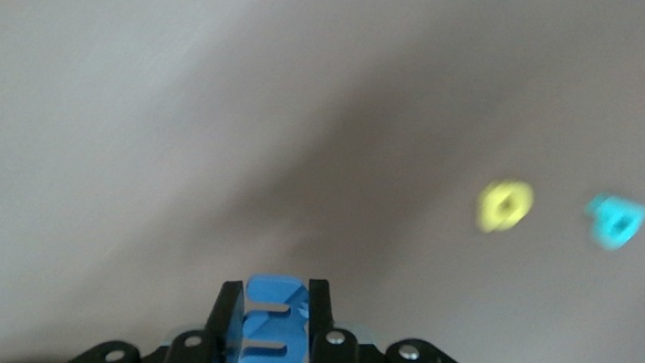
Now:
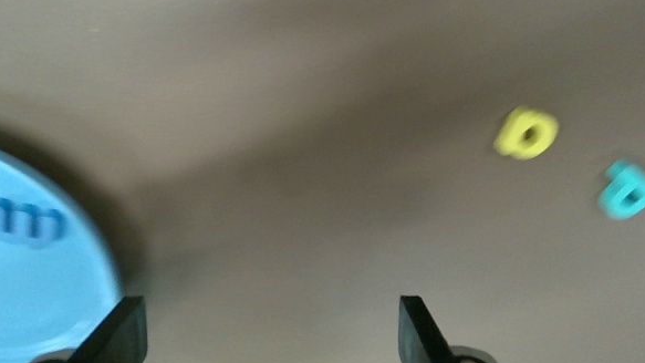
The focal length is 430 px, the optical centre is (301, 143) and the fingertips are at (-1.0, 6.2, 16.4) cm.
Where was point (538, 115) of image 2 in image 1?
[510, 185]
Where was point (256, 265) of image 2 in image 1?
out of view
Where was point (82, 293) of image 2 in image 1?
out of view
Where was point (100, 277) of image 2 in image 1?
out of view
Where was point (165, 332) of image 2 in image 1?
out of view
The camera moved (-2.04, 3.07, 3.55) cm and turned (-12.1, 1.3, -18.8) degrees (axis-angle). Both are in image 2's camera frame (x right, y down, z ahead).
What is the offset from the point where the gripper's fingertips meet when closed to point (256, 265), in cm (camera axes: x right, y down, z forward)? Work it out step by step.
Match in image 1: out of view, so can't triangulate
Depth by eye ≈ 26.8 cm
Right of the camera = (x - centre x) · depth / focal length = (256 - 301) · 26.8 / 430 = -2.8 cm
Down from the camera = (y - centre y) · depth / focal length = (265 - 143) · 26.8 / 430 = 7.6 cm
From the fingertips = (right, down, depth) - fingertips = (-2.8, 7.6, 26.8) - (-1.0, 6.2, 16.4) = (-1.8, 1.4, 10.4) cm
Between the fingers? no
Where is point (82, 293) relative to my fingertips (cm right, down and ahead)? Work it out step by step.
Match in image 1: out of view, so can't triangulate
Depth by eye ≈ 26.4 cm
Right of the camera ≈ -13.6 cm
Down from the camera ≈ 9.3 cm
From the fingertips = (right, down, depth) - fingertips = (-13.6, 9.3, 26.4) - (-1.0, 6.2, 16.4) = (-12.6, 3.1, 10.0) cm
Between the fingers? no
